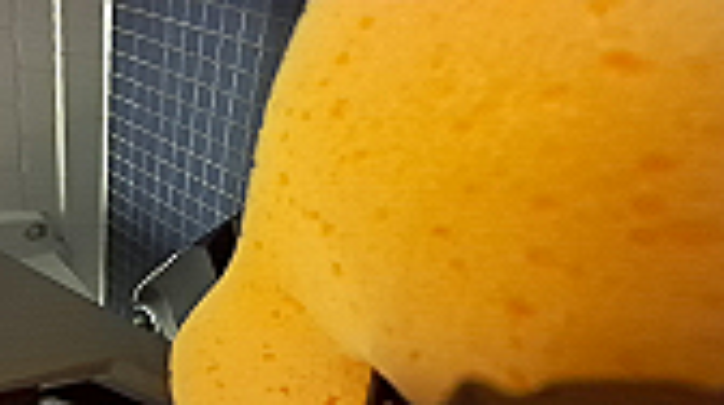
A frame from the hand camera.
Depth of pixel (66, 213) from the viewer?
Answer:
38.3 in
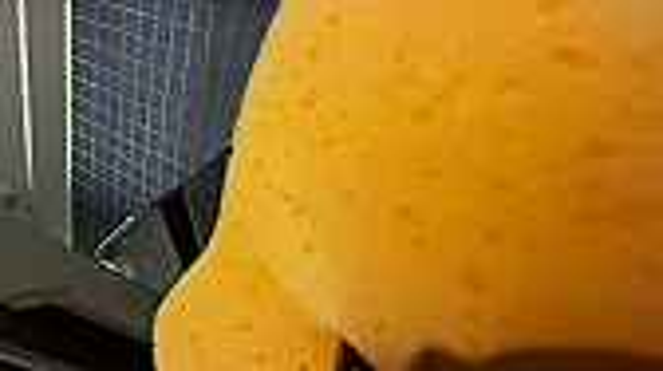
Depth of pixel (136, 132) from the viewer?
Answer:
33.6 in
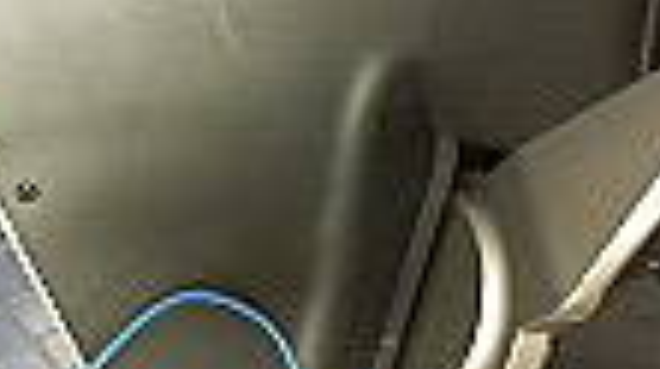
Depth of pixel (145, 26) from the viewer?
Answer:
9.6 in
